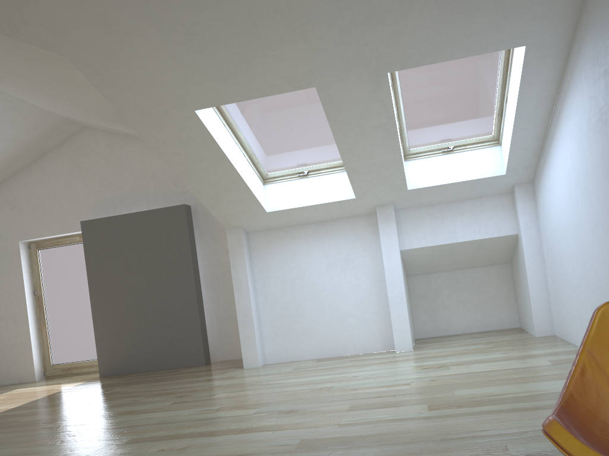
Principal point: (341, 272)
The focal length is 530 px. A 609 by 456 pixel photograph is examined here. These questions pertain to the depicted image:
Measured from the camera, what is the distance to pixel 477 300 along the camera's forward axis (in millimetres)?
6935

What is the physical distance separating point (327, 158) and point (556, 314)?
299 centimetres

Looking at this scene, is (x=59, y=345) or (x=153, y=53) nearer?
(x=153, y=53)

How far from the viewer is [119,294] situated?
743cm

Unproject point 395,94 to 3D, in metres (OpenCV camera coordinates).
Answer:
(0.51, -1.65, 4.92)

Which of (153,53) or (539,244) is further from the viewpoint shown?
(539,244)

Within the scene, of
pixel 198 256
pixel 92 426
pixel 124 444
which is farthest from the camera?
pixel 198 256

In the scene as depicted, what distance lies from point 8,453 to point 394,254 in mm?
4079

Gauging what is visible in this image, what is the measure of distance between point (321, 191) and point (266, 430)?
325 cm

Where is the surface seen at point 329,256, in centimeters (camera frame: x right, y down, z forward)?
(-14, -19, 640)

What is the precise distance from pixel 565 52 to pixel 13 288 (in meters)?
8.07

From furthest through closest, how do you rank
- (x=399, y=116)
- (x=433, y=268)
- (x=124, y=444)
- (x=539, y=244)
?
(x=433, y=268), (x=539, y=244), (x=399, y=116), (x=124, y=444)

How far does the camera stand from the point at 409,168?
5.85 meters

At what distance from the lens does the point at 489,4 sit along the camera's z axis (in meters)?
3.62

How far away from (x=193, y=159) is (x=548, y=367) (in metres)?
3.68

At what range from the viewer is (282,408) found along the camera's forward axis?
4.02 meters

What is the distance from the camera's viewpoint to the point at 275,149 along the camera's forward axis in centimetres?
565

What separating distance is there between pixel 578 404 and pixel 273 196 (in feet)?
16.2

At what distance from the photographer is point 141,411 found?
4.63m

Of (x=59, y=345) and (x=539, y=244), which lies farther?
(x=59, y=345)

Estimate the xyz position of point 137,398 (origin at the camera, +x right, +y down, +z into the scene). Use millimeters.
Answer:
(-2062, 1280, 5337)

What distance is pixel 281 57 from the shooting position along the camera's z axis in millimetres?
3944

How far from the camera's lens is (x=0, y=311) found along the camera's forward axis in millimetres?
8107
